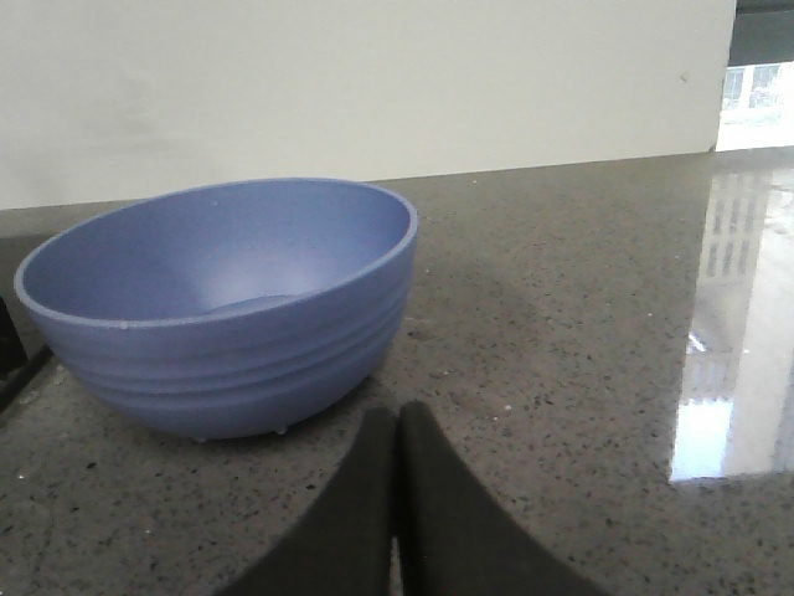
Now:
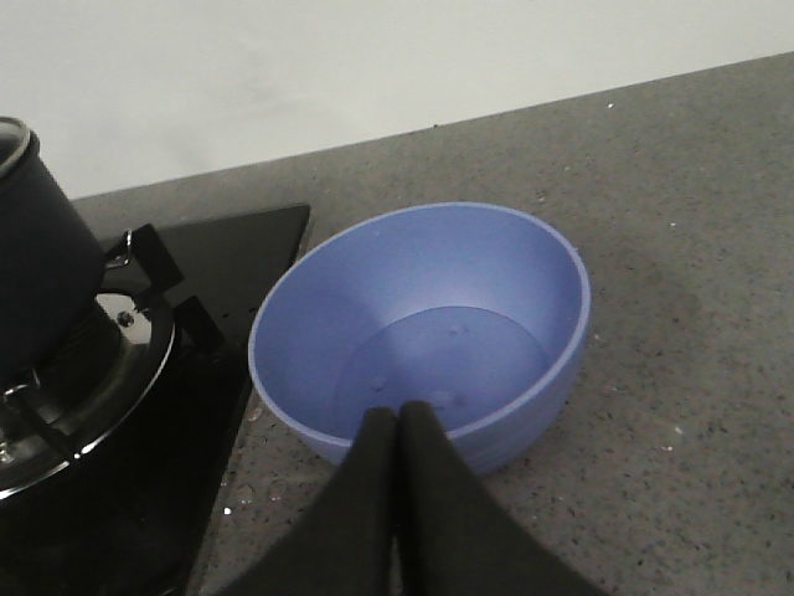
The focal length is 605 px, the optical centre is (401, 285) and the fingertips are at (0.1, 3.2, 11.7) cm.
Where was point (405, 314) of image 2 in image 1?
[235, 300]
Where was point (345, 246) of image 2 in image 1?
[175, 210]
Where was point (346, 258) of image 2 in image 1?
[175, 226]
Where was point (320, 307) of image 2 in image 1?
[132, 268]
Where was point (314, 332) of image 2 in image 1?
[119, 292]
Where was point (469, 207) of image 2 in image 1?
[316, 183]
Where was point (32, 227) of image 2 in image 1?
out of view
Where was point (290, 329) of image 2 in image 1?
[90, 278]
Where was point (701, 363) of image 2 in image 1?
[533, 352]
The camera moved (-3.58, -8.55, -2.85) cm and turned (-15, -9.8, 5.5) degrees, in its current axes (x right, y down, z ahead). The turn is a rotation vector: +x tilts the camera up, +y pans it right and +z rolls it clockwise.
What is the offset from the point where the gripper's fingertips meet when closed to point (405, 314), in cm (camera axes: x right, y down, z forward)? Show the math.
In image 1: (235, 300)
Lens distortion: small
With the camera's turn undone = (235, 300) rotated by (15, 9.8, -5.5) degrees = (335, 152)
Disparity in y = 152 - 314 = -162 px
Pixels from centre = 152 - 285 = -133 px
Depth = (focal length * move down - pixels from centre * move ahead) / disparity = (605 * (-8.55) - (-133) * (-2.85)) / (-162) = (-5172.75 - 379.05) / (-162) = -5551.8 / (-162) = 34.3 cm
Right of the camera = (x - centre x) * depth / focal length = (405 - 401) * 34.3 / 605 = 0.2 cm
Down from the camera = (y - centre y) * depth / focal length = (314 - 285) * 34.3 / 605 = 1.6 cm
Offset = (right, down, depth) - fingertips = (0.2, 1.6, 34.3) - (0.1, 3.2, 11.7) = (0.1, -1.6, 22.6) cm
If I closed now, would that point be between the fingertips? no
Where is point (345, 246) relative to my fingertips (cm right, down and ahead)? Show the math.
In image 1: (175, 210)
Lens distortion: small
With the camera's turn undone = (175, 210) rotated by (15, 9.8, -5.5) degrees = (263, 66)
Disparity in y = 66 - 246 = -180 px
Pixels from centre = 66 - 285 = -219 px
Depth = (focal length * move down - pixels from centre * move ahead) / disparity = (605 * (-8.55) - (-219) * (-2.85)) / (-180) = (-5172.75 - 624.15) / (-180) = -5796.9 / (-180) = 32.2 cm
Right of the camera = (x - centre x) * depth / focal length = (345 - 401) * 32.2 / 605 = -3.0 cm
Down from the camera = (y - centre y) * depth / focal length = (246 - 285) * 32.2 / 605 = -2.1 cm
Offset = (right, down, depth) - fingertips = (-3.0, -2.1, 32.2) - (0.1, 3.2, 11.7) = (-3.1, -5.3, 20.5) cm
If I closed now, would that point be between the fingertips? no
